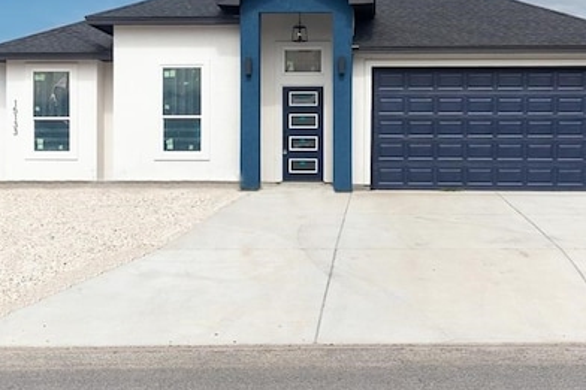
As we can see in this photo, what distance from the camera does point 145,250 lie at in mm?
11903

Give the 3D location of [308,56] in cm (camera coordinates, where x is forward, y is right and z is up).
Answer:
(1890, 33, 296)

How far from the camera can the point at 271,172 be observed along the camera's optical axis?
1889 centimetres

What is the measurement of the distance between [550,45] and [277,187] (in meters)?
6.14

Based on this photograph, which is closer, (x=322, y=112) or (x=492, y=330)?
(x=492, y=330)

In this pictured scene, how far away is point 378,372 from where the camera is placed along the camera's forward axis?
7.09m

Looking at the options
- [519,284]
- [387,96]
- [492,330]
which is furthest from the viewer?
[387,96]

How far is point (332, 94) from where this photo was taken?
18427 mm

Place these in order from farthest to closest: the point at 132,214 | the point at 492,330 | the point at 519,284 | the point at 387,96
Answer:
the point at 387,96
the point at 132,214
the point at 519,284
the point at 492,330

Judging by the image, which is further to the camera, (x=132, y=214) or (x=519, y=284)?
(x=132, y=214)

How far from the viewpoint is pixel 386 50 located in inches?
694

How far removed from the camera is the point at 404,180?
18.1m

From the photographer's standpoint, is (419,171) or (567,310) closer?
(567,310)

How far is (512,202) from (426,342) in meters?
8.57

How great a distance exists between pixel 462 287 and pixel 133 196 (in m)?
8.81

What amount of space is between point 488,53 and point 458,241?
6.42m

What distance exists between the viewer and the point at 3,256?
1138cm

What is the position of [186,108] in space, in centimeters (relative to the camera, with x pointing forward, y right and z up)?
(1847, -222, 180)

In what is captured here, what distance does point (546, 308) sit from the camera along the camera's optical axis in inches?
359

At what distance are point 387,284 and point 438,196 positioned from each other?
7192 millimetres

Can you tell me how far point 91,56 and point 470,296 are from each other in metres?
11.8

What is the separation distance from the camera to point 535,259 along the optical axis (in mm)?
11278

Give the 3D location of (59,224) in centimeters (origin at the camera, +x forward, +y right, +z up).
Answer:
(1367, -357, -45)
